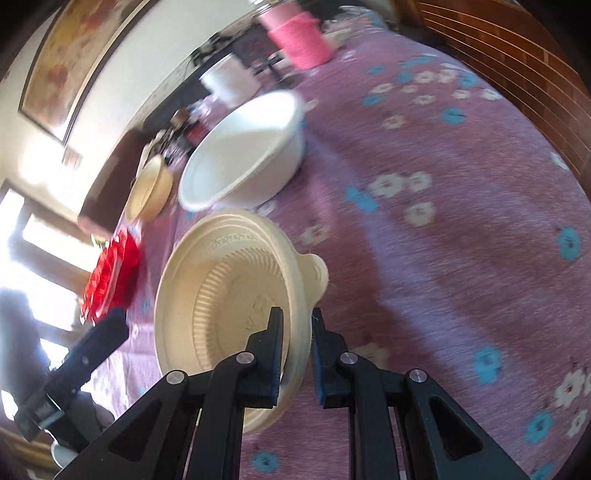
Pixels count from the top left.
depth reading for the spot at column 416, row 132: 6 inches.
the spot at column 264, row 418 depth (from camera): 3 inches.
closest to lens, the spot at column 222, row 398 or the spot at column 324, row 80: The spot at column 222, row 398.
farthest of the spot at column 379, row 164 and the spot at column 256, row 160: The spot at column 256, row 160.
